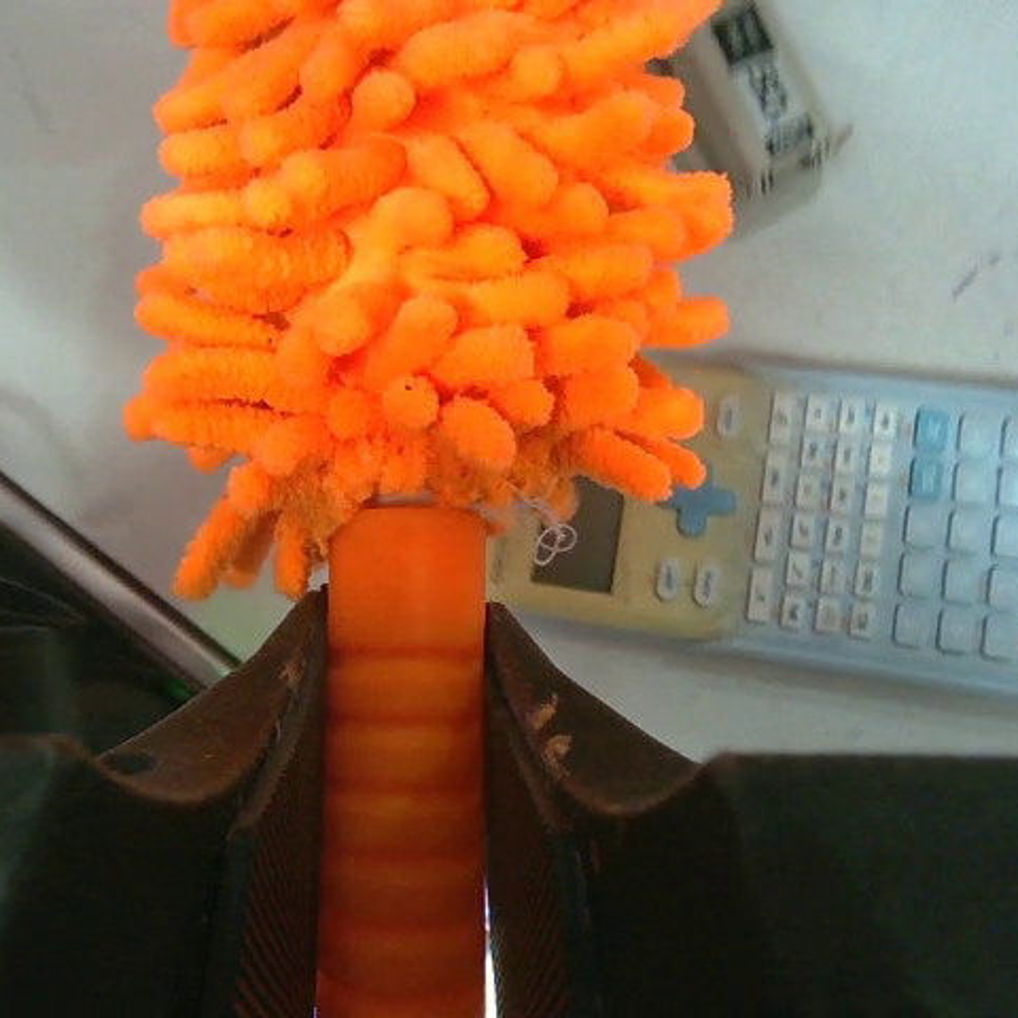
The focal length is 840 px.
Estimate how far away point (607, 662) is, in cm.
24.4
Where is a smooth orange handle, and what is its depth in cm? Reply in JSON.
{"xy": [401, 885], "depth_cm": 10.7}
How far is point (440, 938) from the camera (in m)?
0.107
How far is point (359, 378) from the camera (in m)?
0.111
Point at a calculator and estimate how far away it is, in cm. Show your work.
Location: (881, 524)
Edges: (788, 663), (818, 368)
Size in the image = sqrt((818 - 788)^2 + (663 - 368)^2) = 297 px
True size ≈ 8.1 cm
Distance from the camera = focal length * true size / size in the image = 840 * 8.1 / 297 = 22.9 cm
